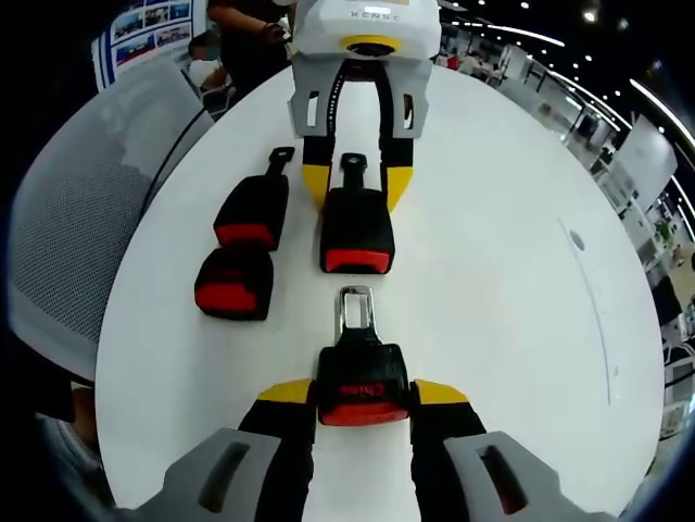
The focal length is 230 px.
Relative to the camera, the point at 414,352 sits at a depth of 15.1 cm.
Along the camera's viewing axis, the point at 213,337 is 14.0 cm out.
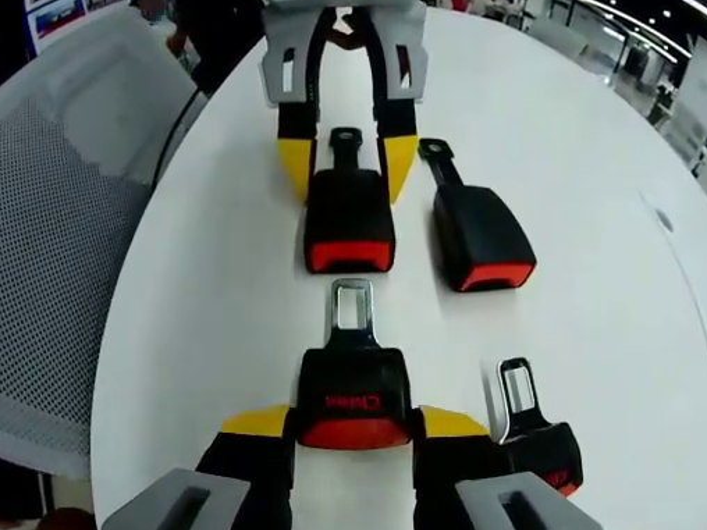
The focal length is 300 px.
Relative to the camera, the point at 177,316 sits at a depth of 16.2 cm.
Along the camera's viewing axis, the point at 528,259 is 15.3 cm out.
